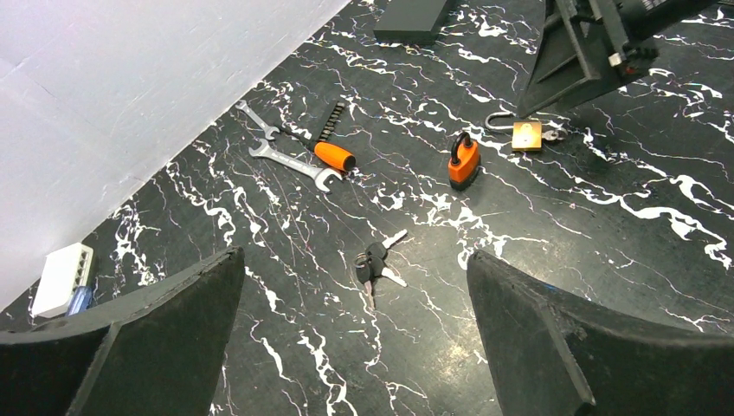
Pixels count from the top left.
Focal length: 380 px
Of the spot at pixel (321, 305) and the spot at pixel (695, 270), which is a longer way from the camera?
the spot at pixel (321, 305)
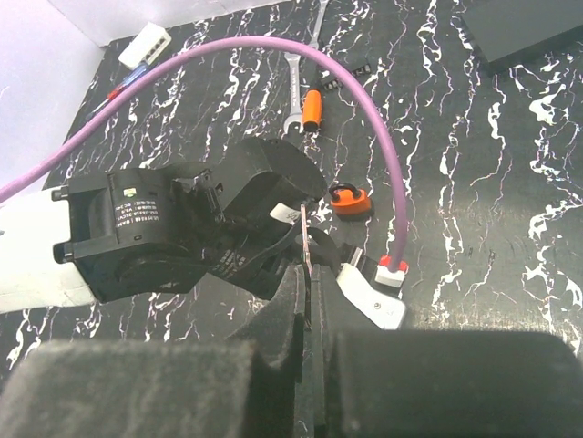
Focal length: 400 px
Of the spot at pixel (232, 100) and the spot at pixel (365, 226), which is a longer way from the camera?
the spot at pixel (232, 100)
